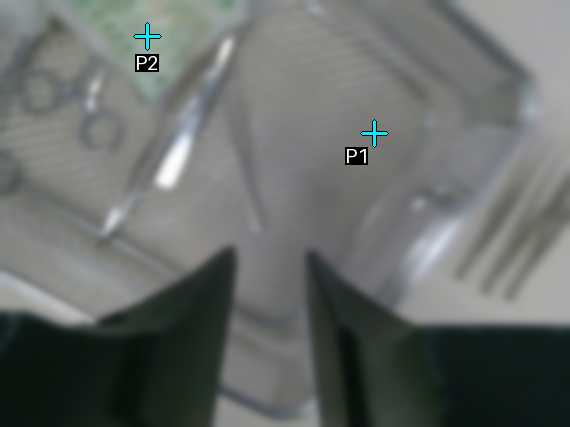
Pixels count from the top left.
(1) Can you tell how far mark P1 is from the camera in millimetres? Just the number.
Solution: 251
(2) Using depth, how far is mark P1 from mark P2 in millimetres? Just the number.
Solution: 159
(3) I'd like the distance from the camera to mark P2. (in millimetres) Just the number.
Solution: 198
